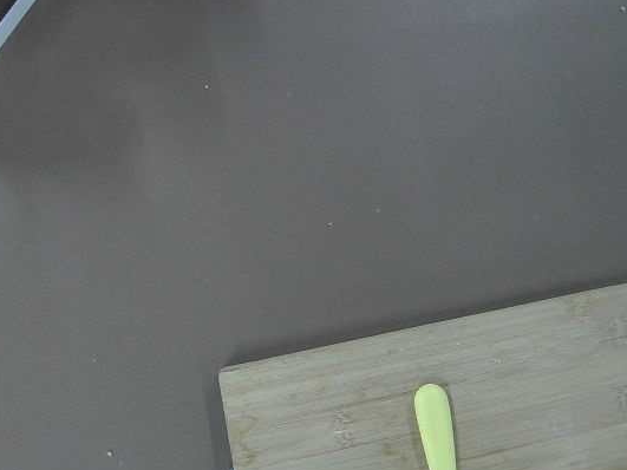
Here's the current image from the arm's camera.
**Question:** Tell me the distance from the viewpoint to the spot at 135,320. (Unit: m)
**Answer:** 0.368 meters

**Question:** Please tell me the depth of the spot at 230,420 as seen from the camera. (Unit: m)
**Answer:** 0.348 meters

**Question:** Which is closer: the spot at 422,6, the spot at 354,455?
**Answer:** the spot at 354,455

**Question:** How far from the camera would you say the spot at 39,98 is, in m?
**Answer:** 0.388 meters

**Question:** If I'm looking through this camera, how far away is the spot at 272,418, in m?
**Answer:** 0.350 meters

**Question:** So is the spot at 190,79 further from the camera than 0.2 meters, would you say? Answer yes or no.
**Answer:** yes

**Question:** Roughly how far is the spot at 422,6 from the spot at 190,79 in the actual scene, in m?
**Answer:** 0.186 meters

